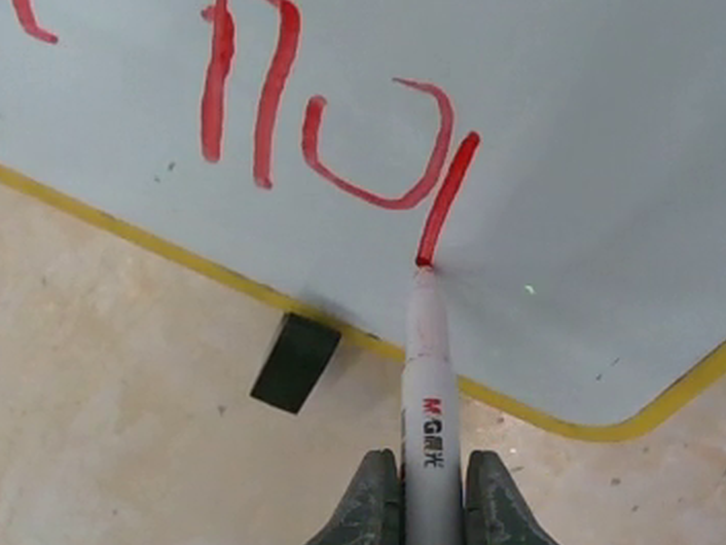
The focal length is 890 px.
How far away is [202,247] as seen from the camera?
0.688ft

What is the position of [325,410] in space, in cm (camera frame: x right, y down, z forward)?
(-1.0, 3.8, 24.6)

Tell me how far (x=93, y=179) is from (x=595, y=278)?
11.2cm

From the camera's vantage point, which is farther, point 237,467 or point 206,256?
point 237,467

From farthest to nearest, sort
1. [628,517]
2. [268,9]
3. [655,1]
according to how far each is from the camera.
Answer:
1. [628,517]
2. [268,9]
3. [655,1]

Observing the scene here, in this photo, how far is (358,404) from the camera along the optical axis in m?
0.245

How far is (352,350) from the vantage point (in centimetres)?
24.3

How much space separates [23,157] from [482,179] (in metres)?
0.108

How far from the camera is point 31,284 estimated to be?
0.248 meters

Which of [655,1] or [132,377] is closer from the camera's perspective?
[655,1]

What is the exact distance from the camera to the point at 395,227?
0.584 ft

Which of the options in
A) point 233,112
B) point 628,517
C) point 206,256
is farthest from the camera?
point 628,517

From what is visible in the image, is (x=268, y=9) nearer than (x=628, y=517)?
Yes

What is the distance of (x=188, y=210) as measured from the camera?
0.659 ft

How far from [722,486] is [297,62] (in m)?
0.171

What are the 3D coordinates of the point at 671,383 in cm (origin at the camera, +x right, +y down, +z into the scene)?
(6.6, 2.4, 18.2)

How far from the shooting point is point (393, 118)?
0.156 meters

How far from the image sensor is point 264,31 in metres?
0.154

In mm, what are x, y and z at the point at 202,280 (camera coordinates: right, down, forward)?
(-42, 3, 244)

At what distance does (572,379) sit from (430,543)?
10.1 cm

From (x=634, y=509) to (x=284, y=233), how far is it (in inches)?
5.13

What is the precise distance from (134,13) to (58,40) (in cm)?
2.1

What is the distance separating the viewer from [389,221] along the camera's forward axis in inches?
6.98
